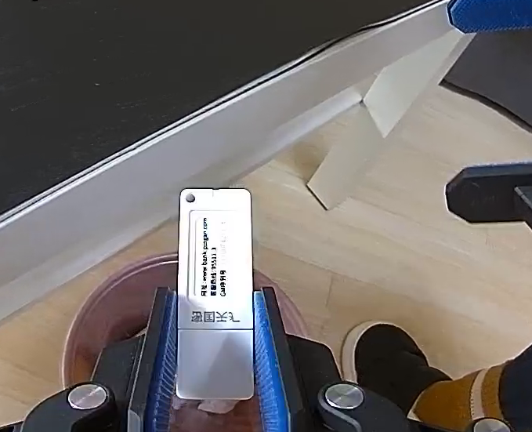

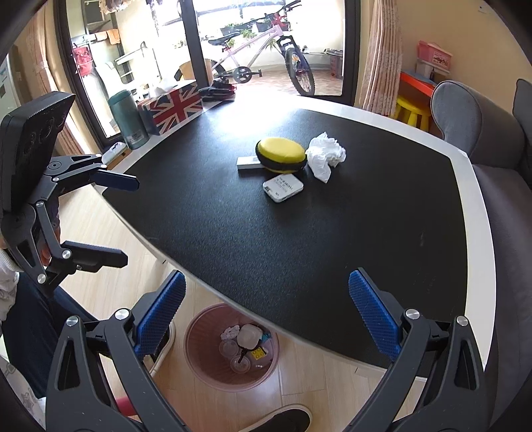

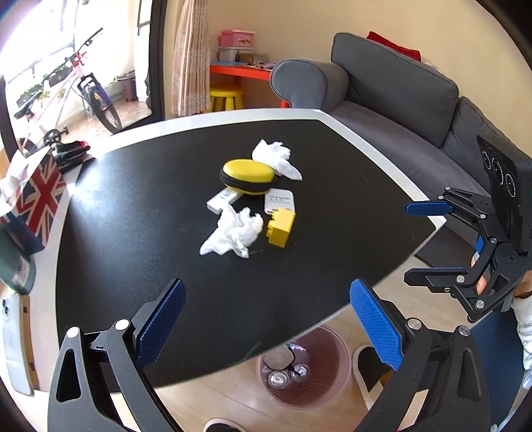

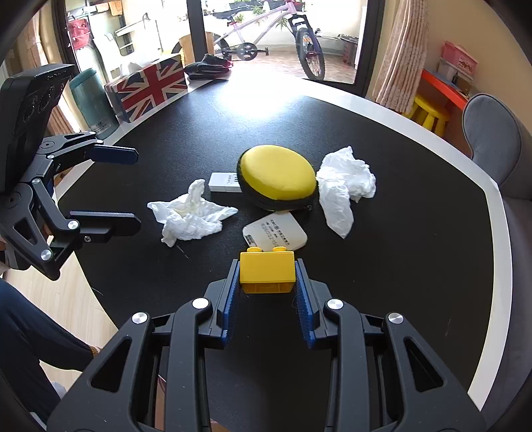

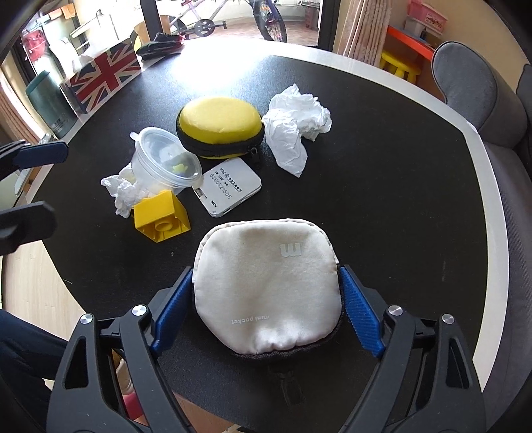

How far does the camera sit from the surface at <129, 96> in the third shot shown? That's 1.576 metres.
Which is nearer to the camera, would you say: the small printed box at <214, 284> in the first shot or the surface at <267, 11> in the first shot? The small printed box at <214, 284> in the first shot is closer.
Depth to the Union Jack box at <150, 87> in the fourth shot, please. Close to 0.307 metres.
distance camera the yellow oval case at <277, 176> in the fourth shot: I'd say 0.171 metres.
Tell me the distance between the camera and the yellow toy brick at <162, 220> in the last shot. The yellow toy brick at <162, 220> in the last shot sits about 0.124 metres away.
